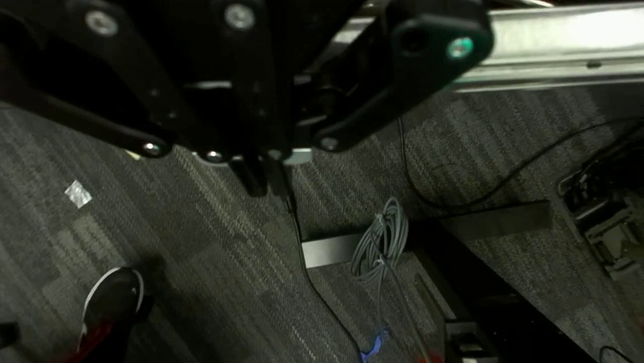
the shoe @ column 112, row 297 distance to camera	989mm
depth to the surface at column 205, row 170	1044mm
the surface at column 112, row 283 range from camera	997mm
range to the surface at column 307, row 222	1076mm
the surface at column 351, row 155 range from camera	1048mm
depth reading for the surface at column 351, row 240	1032mm
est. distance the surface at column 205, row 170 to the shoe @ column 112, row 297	414mm
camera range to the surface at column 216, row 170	1045mm
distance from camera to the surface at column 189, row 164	1041mm
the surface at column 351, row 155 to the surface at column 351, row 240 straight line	240mm
